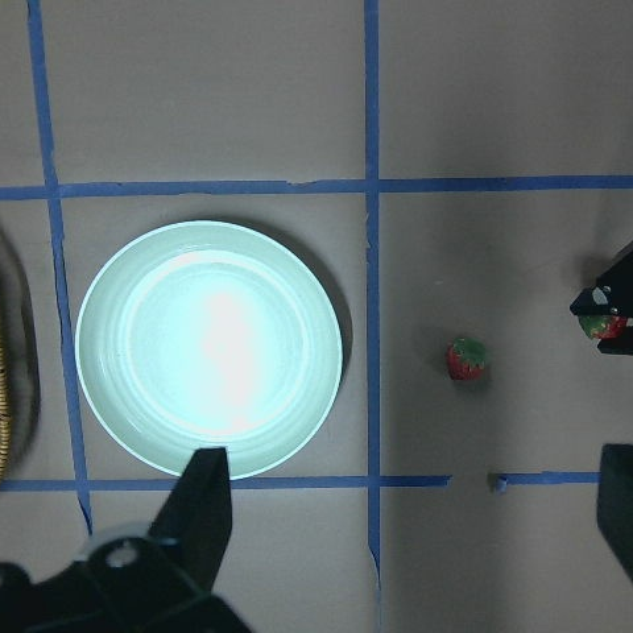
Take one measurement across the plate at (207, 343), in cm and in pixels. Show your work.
Real size ~ 19.7 cm
Edges: (75, 340), (340, 357)
Size in the image = sqrt((340 - 75)**2 + (357 - 340)**2) = 266 px
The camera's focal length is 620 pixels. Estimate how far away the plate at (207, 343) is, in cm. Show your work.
Depth = focal length * real size / size in the image = 620 * 19.7 / 266 = 45.9 cm
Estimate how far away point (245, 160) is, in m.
0.454
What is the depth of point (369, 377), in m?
0.487
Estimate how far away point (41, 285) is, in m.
0.471
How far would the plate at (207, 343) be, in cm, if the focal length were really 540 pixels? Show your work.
Depth = focal length * real size / size in the image = 540 * 19.7 / 266 = 40.0 cm
